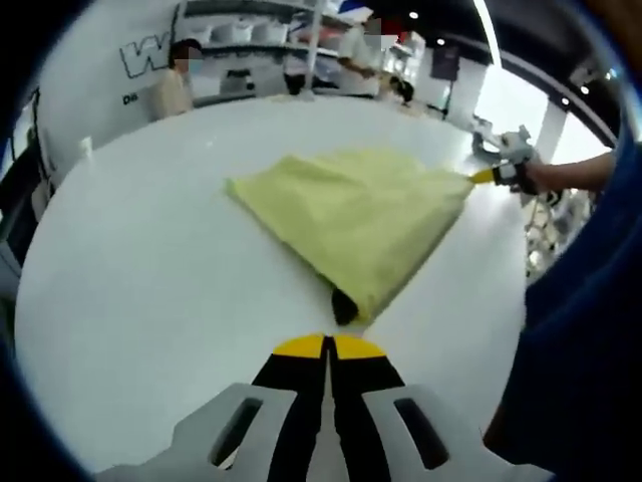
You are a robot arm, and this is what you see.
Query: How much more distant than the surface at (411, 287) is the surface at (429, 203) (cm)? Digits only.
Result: 8.3
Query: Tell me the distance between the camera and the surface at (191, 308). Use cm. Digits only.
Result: 13.2
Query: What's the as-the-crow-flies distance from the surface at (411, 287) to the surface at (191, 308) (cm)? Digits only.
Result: 18.0
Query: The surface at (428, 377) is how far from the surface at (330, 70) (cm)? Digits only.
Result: 377.1
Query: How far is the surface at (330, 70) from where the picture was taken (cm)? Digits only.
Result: 262.2
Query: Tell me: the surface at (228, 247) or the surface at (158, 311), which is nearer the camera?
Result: surface at (158, 311)
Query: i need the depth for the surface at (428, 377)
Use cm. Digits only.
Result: 11.6
